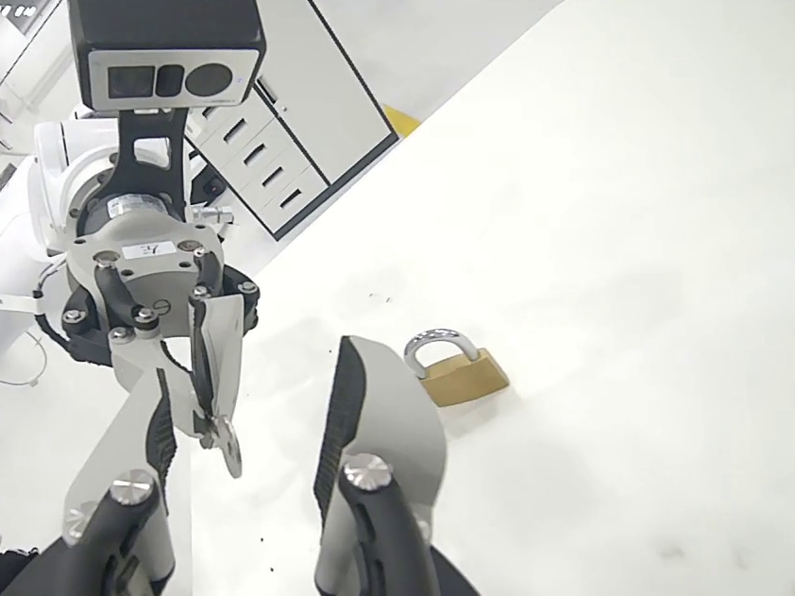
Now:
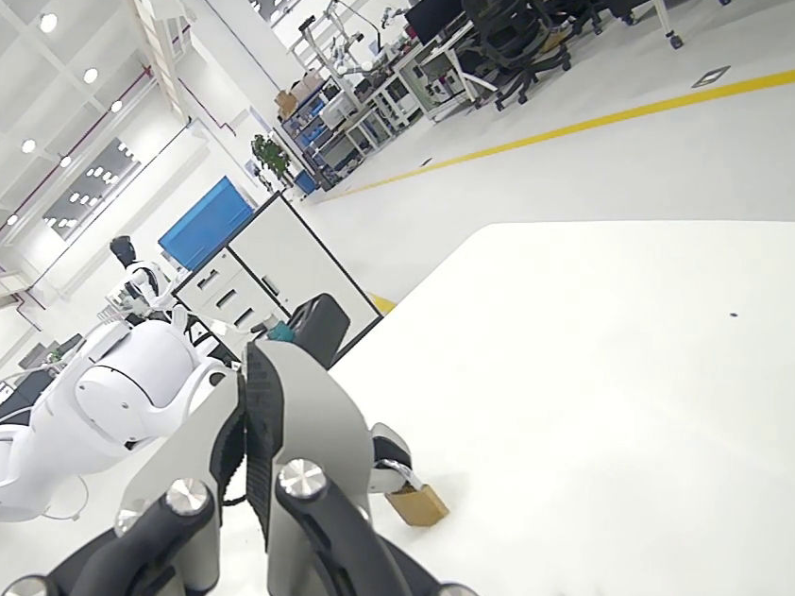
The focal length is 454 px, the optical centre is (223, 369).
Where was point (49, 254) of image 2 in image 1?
[8, 53]
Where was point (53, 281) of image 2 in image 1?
[16, 88]
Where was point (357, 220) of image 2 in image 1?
[375, 8]
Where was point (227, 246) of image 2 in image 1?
hidden
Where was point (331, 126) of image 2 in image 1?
out of view
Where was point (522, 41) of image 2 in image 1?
out of view
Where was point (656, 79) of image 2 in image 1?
out of view
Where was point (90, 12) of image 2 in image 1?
out of view
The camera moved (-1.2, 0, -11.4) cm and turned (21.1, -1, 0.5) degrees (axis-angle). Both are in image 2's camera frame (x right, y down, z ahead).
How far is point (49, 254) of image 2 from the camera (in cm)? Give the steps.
Match in image 1: (8, 53)
Lens distortion: too large to triangulate
Depth by eye ≈ 636.8 cm
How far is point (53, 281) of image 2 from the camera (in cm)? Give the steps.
Match in image 1: (16, 88)
Lens distortion: too large to triangulate
Depth by eye ≈ 605.1 cm
